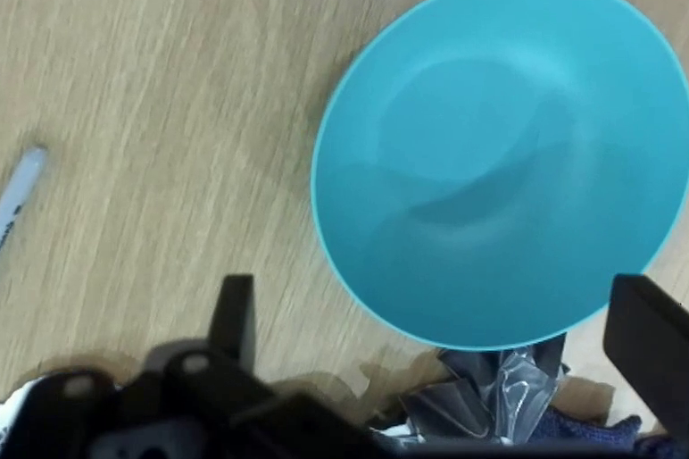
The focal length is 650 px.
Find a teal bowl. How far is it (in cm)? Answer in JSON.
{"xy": [504, 152], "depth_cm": 35.9}
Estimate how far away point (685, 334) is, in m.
0.128
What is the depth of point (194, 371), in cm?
11.3
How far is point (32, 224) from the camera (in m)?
0.330
